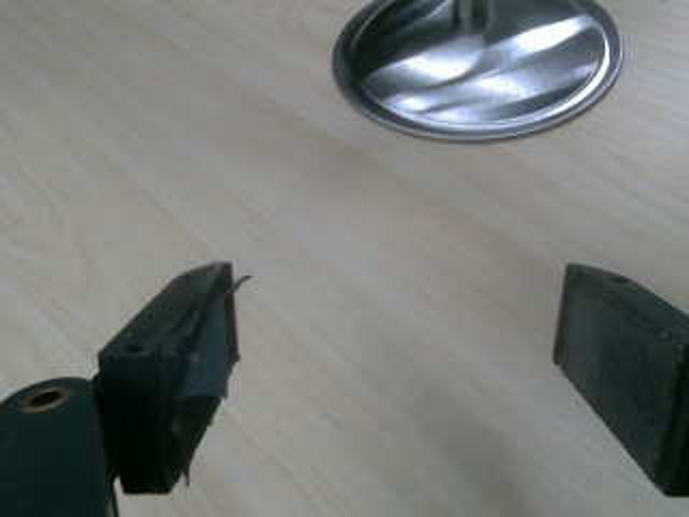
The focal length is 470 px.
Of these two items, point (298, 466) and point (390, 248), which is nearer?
point (298, 466)

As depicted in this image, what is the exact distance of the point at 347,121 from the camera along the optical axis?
232 millimetres

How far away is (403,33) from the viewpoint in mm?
252

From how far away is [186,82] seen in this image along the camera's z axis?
27.0cm

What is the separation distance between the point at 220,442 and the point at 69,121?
0.693 feet

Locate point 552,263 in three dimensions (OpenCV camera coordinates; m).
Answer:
(0.078, 0.002, 0.173)

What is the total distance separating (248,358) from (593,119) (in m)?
0.182

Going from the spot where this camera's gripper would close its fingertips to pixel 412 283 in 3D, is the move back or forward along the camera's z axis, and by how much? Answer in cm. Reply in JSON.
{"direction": "forward", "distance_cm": 6.6}

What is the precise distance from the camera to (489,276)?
175 mm

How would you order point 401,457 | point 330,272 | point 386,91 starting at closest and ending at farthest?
1. point 401,457
2. point 330,272
3. point 386,91

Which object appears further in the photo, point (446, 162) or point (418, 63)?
point (418, 63)

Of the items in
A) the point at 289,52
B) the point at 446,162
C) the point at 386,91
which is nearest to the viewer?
the point at 446,162

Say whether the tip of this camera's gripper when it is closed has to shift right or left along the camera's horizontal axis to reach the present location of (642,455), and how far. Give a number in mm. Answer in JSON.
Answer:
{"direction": "right", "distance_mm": 38}

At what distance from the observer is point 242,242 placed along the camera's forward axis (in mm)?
201

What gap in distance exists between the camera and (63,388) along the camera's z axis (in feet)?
0.214

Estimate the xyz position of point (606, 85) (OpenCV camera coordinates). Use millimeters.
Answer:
(122, -81, 215)

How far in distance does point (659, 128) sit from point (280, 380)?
19.2 cm

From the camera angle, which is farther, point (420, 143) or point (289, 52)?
point (289, 52)

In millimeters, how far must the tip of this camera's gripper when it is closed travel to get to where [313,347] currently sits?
67

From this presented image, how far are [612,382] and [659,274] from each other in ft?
0.348

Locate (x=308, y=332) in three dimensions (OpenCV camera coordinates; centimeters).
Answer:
(-1.3, 2.7, 17.4)

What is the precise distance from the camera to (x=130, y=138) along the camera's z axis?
25.1 centimetres

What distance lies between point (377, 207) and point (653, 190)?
11.1cm

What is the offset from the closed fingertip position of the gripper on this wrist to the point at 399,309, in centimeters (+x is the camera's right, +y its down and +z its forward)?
(1.0, 1.2, 6.1)

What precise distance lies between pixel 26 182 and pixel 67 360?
0.115 m

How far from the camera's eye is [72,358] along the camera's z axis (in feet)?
0.601

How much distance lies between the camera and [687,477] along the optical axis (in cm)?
6.9
